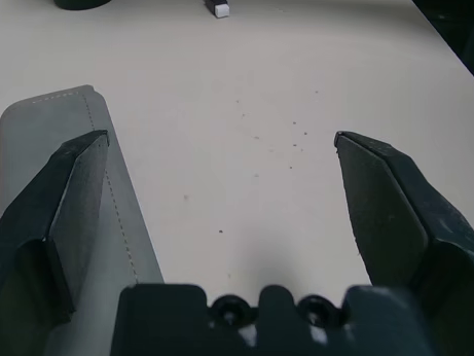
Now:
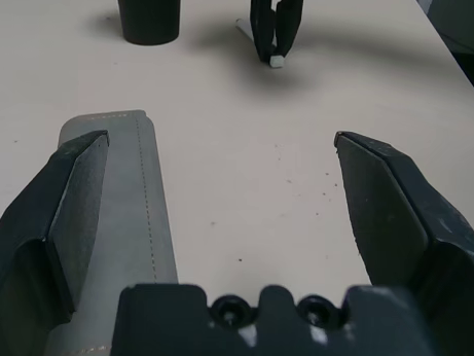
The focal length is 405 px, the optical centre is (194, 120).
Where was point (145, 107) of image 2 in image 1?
[90, 81]
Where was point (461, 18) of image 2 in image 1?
out of view
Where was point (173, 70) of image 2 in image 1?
[115, 35]
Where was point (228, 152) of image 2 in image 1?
[189, 118]
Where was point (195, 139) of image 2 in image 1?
[152, 108]
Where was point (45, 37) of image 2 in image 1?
out of view
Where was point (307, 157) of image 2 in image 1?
[272, 111]
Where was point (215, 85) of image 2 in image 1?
[163, 46]
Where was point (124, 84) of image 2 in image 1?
[64, 58]
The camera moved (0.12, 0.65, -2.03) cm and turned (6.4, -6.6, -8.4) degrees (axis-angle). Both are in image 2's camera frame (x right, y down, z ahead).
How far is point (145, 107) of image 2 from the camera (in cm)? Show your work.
Same point in image 1: (90, 81)
Lens distortion: small
Without the rotation = (90, 81) rotated by (-6.4, 6.6, 8.4) degrees = (142, 116)
Parallax in y = 116 - 107 = 9 px, too small to triangulate
Depth by eye ≈ 31.7 cm
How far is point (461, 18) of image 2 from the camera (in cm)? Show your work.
Same point in image 1: out of view, so can't triangulate
Depth by eye ≈ 175.9 cm
